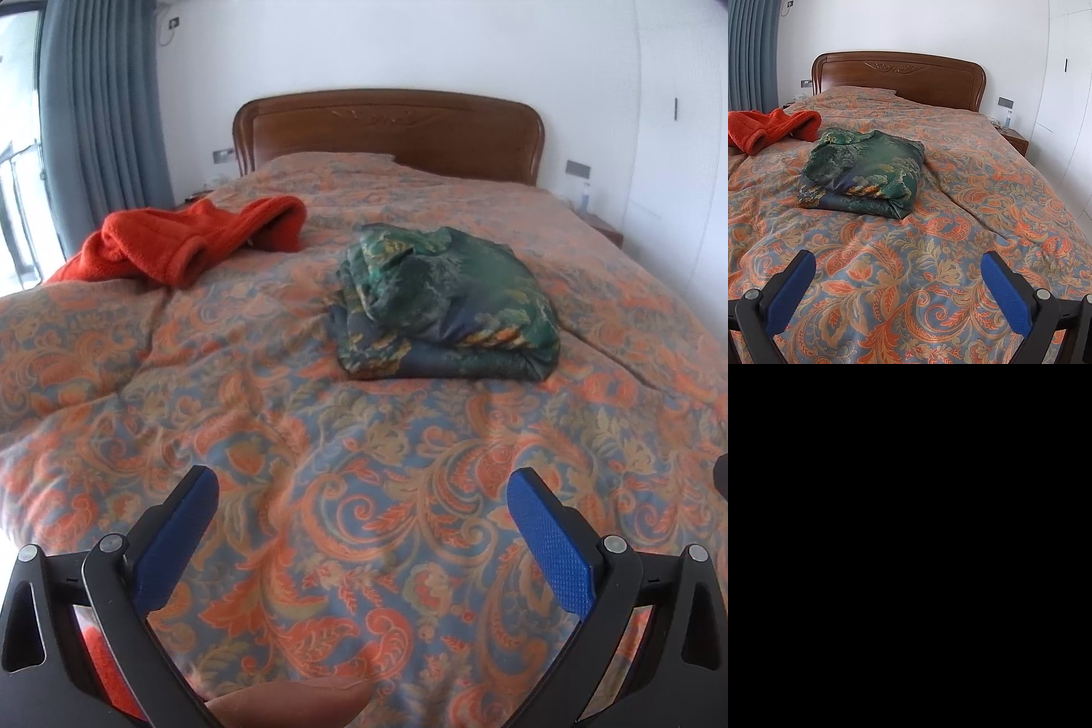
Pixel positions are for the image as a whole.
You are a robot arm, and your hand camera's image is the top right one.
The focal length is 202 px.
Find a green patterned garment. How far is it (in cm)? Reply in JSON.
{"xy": [865, 175], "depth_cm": 39.4}
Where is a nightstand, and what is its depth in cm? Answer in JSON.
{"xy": [1013, 139], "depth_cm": 173.5}
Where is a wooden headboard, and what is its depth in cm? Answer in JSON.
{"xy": [898, 76], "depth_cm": 177.1}
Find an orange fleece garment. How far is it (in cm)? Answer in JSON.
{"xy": [767, 129], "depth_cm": 69.8}
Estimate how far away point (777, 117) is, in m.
0.855
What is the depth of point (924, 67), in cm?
171.1
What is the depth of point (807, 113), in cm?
77.4
